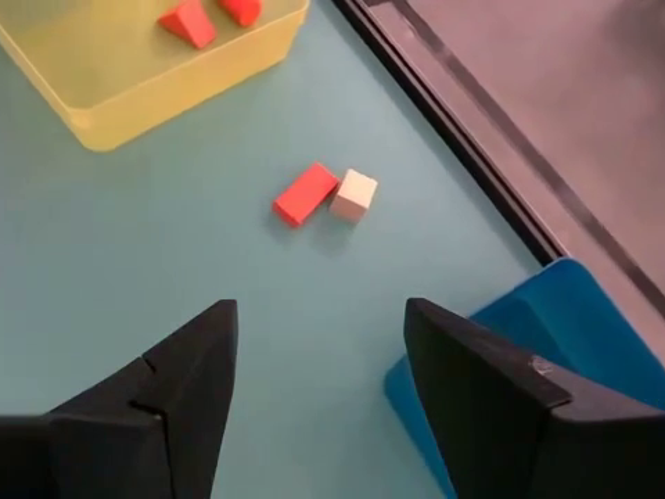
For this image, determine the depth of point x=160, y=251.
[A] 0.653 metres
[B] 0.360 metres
B
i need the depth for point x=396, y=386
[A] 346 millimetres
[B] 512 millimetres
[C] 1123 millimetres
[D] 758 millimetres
A
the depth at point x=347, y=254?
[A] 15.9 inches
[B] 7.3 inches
A
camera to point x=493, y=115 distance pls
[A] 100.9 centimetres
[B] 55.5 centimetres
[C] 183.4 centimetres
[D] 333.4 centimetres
C
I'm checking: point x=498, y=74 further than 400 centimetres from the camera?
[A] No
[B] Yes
A
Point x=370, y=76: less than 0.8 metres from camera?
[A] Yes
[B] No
A
